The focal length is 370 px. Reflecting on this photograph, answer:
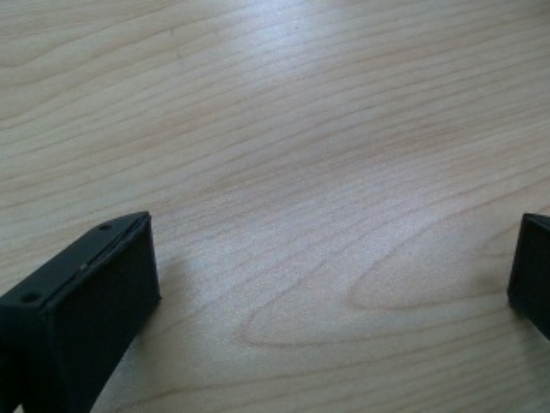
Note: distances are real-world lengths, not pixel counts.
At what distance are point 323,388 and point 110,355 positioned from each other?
47mm

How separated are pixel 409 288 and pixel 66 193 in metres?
0.102

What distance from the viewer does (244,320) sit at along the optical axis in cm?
9.5

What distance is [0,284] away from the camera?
0.103 metres

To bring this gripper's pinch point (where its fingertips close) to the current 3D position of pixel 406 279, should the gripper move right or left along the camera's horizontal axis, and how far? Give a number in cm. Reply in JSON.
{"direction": "right", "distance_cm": 1.8}

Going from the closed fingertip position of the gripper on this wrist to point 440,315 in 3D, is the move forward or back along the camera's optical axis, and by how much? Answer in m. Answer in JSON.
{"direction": "back", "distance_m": 0.021}

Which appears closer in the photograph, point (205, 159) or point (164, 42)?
point (205, 159)

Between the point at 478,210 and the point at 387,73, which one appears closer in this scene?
the point at 478,210

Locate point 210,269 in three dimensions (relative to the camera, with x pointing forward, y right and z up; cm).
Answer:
(10.2, -1.7, -1.7)

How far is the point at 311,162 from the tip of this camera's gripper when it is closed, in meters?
0.022

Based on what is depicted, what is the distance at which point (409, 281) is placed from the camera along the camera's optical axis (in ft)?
0.316

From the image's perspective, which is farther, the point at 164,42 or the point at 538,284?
the point at 164,42

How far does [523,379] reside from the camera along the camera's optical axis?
8.4cm

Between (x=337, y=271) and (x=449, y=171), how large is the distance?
0.047m

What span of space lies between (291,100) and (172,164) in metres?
0.044

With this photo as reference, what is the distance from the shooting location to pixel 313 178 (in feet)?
0.367

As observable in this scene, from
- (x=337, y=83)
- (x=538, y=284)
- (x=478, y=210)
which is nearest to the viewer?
(x=538, y=284)

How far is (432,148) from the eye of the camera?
0.114 metres

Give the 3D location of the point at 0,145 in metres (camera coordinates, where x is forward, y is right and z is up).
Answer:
(0.124, -0.087, 0.019)

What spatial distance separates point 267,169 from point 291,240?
0.079 ft

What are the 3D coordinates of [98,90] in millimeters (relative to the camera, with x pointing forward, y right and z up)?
(132, -60, 40)

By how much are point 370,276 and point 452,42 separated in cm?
9.7

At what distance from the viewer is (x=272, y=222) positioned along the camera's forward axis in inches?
4.19

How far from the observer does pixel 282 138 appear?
4.68 inches

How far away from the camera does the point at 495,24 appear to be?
0.137 metres

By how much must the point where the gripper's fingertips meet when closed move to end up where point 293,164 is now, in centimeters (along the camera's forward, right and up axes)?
(0.2, -1.1, 2.0)

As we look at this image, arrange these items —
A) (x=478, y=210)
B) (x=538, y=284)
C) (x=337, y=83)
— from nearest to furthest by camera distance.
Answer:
(x=538, y=284), (x=478, y=210), (x=337, y=83)
